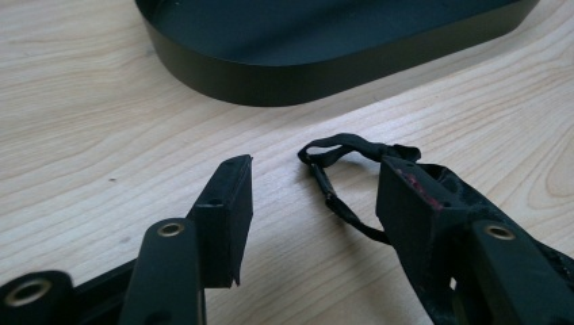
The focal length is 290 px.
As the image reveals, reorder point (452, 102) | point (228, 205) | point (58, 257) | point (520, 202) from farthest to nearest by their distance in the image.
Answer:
1. point (452, 102)
2. point (520, 202)
3. point (58, 257)
4. point (228, 205)

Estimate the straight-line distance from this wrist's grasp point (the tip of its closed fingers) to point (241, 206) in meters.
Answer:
0.037

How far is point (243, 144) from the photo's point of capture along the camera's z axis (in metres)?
0.151

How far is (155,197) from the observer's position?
5.27 inches

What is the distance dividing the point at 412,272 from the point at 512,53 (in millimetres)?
199

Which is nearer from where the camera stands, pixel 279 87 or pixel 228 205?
pixel 228 205

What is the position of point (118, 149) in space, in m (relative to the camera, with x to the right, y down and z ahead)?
(-0.084, -0.007, 0.145)

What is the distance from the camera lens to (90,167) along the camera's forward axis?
13.9 centimetres

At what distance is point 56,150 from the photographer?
0.142 meters

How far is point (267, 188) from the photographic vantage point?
0.139 metres

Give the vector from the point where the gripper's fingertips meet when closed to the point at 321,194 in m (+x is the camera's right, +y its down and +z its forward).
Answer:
(0.007, 0.007, 0.026)

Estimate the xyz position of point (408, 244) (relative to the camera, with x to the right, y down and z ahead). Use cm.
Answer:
(3.3, 2.2, 8.0)

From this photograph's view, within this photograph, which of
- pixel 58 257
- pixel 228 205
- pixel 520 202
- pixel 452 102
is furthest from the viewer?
pixel 452 102

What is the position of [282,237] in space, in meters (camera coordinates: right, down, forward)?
(-0.002, 0.033, 0.128)

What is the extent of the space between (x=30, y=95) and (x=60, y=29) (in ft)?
0.181

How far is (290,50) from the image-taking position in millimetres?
184

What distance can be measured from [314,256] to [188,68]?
11.2 centimetres

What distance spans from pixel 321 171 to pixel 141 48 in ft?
0.451

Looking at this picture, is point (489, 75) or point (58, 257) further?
point (489, 75)

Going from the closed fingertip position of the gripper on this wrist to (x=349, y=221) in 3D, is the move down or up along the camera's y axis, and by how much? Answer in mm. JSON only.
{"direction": "down", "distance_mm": 18}

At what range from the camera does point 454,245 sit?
0.069 metres

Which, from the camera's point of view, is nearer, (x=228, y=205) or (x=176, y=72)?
(x=228, y=205)

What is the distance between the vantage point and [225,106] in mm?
162

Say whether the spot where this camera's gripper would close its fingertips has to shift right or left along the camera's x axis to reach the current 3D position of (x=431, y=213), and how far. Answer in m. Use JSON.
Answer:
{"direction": "right", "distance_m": 0.024}

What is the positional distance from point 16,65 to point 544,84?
0.319 meters

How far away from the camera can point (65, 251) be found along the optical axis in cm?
12.0

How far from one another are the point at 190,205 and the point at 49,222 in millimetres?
59
